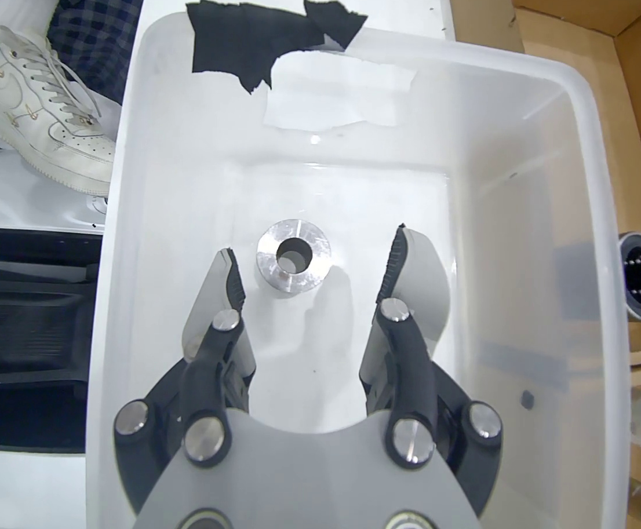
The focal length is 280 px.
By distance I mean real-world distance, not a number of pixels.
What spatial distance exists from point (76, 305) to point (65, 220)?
6.30 inches

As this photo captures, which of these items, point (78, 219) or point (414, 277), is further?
point (78, 219)

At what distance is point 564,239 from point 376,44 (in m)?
0.123

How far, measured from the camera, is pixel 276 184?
0.193 metres

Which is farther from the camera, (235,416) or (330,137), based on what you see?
(330,137)

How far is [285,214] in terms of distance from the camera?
0.192m

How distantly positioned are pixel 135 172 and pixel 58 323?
512 millimetres

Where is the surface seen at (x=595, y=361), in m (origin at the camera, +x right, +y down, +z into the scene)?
(0.116, 0.041, 0.110)

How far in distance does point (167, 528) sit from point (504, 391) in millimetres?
177

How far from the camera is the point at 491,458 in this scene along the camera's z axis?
6.3 centimetres

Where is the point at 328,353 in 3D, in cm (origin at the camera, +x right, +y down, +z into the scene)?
(0.4, 5.9, 18.8)

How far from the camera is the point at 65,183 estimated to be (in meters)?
0.292

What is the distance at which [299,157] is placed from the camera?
193mm

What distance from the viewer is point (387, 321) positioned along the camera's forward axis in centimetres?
8.5

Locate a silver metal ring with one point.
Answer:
[292, 255]

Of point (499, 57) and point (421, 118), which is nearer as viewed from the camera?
point (499, 57)

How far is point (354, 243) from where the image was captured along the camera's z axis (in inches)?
7.73

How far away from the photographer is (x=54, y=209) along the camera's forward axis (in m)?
0.372

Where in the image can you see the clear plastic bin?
(588, 185)
